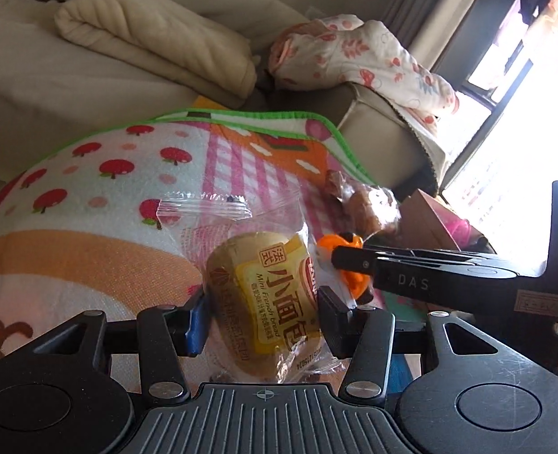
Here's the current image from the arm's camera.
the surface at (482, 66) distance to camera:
98 inches.
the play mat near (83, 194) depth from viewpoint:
9 inches.
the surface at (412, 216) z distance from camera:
17 inches.
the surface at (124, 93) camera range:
19 inches.
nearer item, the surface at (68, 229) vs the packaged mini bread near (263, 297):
The packaged mini bread near (263, 297).
